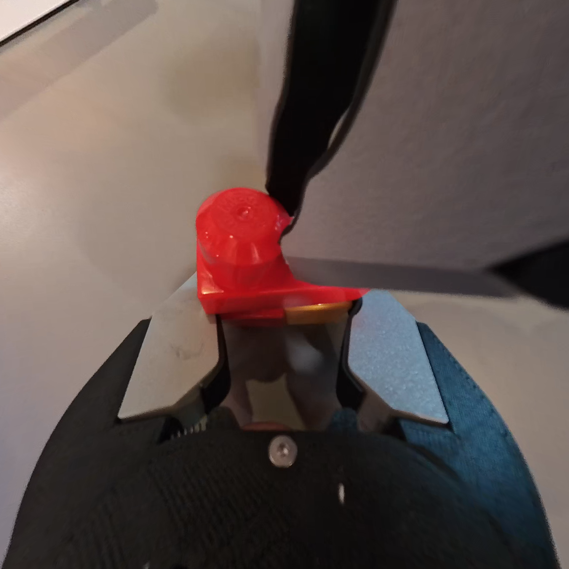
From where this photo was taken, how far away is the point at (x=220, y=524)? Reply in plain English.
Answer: Roughly 4.1 cm.
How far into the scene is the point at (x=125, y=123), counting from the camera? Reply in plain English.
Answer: Depth: 17.6 cm.
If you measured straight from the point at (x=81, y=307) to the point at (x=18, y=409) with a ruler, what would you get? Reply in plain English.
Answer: My estimate is 5.9 cm.
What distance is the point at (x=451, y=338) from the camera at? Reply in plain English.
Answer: Roughly 14.9 cm from the viewpoint.
